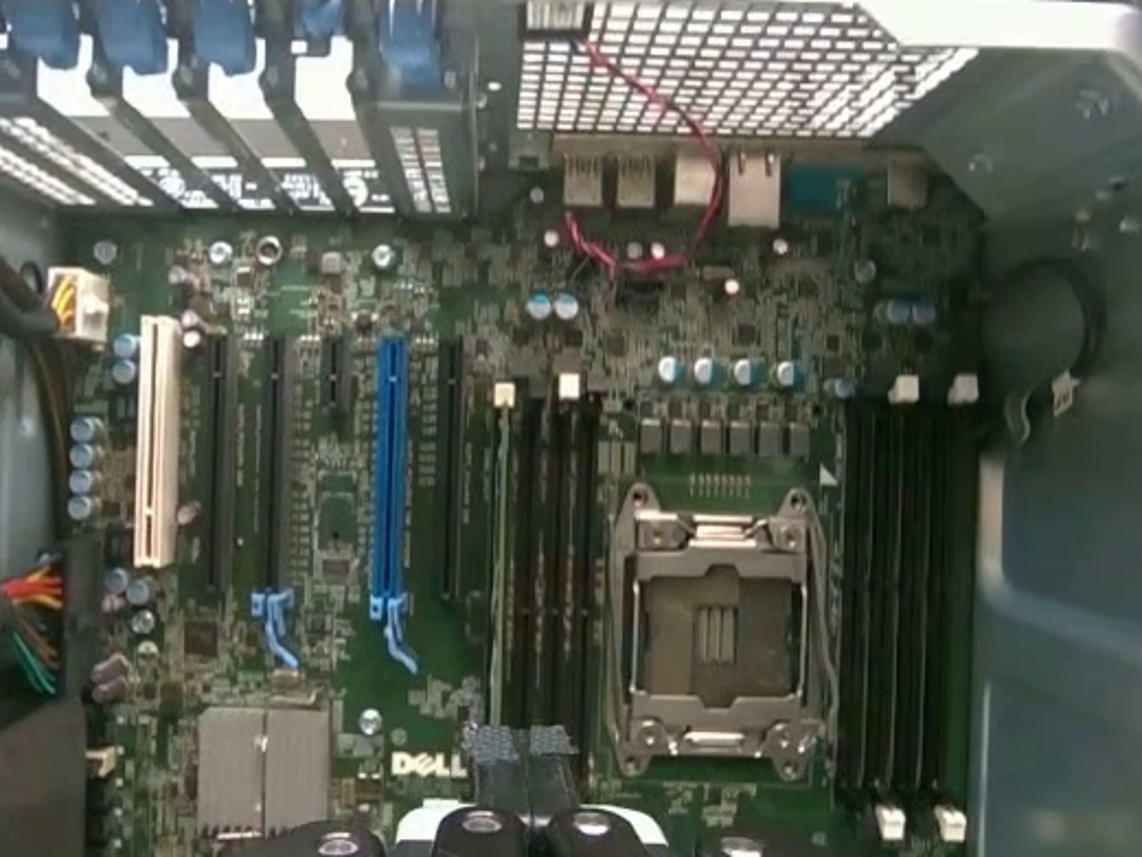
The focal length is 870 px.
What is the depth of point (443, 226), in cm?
31.0
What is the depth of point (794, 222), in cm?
30.8
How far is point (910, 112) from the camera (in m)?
0.25
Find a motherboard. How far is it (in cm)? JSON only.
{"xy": [503, 478], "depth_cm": 28.2}
